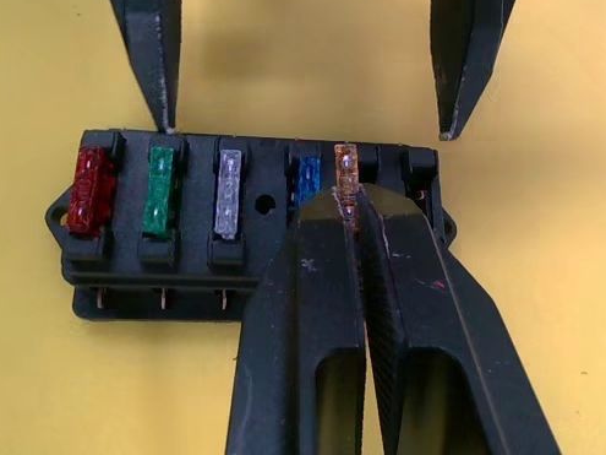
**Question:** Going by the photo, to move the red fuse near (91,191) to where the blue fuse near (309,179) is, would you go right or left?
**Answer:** right

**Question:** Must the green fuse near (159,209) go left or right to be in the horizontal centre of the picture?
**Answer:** right

